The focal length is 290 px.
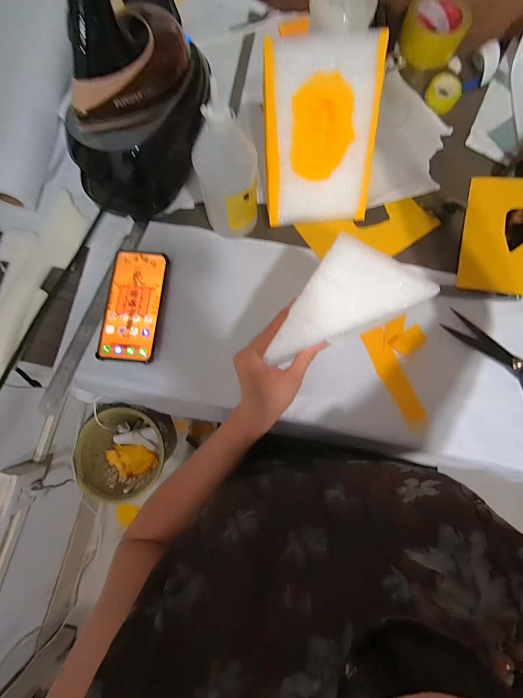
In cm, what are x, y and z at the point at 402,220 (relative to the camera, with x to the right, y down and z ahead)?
(22.2, -20.1, 45.0)

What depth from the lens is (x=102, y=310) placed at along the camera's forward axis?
0.418 meters

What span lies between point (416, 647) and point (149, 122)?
1.854 ft

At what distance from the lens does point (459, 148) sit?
0.474 m

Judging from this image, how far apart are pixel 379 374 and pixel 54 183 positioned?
0.581m

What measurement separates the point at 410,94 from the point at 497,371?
1.576ft

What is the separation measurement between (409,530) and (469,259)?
0.408 meters

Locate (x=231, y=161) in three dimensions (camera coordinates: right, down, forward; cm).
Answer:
(-3.3, -20.9, 31.9)

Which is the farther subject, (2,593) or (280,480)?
(2,593)

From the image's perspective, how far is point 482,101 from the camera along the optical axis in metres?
0.492

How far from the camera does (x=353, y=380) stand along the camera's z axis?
41.8 cm

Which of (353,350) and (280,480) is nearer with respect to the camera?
(280,480)

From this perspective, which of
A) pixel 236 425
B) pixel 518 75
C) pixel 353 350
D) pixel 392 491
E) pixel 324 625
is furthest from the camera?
pixel 518 75

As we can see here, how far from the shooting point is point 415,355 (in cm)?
41.6

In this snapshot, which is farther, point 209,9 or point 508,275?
point 209,9

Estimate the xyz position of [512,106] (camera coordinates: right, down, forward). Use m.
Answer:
(0.430, -0.414, 0.490)

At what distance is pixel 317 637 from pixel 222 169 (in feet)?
1.310

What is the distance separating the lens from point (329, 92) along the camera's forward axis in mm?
345

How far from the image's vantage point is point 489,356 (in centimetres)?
41.4

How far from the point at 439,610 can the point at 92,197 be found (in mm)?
589

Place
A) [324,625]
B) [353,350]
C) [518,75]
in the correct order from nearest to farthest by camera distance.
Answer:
[324,625]
[353,350]
[518,75]

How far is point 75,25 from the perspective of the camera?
296 mm

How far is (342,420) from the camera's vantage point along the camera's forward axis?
16.36 inches
